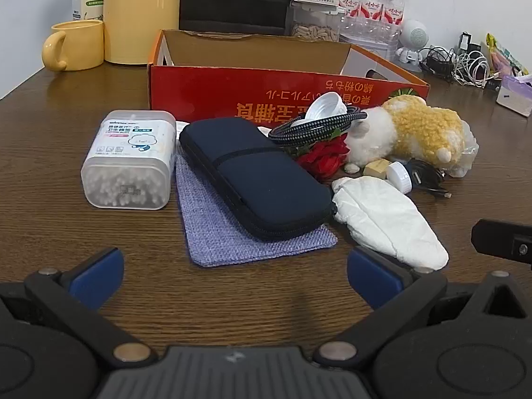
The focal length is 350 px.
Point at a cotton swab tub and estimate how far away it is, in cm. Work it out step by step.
Location: (130, 159)
Endpoints: (85, 157), (174, 162)
Span in pixels = √((174 − 85)² + (162 − 157)²) = 89 px
Real span ≈ 6.3 cm
Distance from the camera = focal length × real span / span in pixels = 350 × 6.3 / 89 = 24.8 cm
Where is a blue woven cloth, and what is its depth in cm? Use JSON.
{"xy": [238, 235], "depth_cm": 22.8}
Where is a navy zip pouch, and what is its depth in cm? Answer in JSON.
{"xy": [257, 174], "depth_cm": 24.8}
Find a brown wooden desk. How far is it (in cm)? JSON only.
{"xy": [3, 188], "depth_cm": 25.3}
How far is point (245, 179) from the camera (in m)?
0.24
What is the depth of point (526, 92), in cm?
61.0
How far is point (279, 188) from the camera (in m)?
0.24
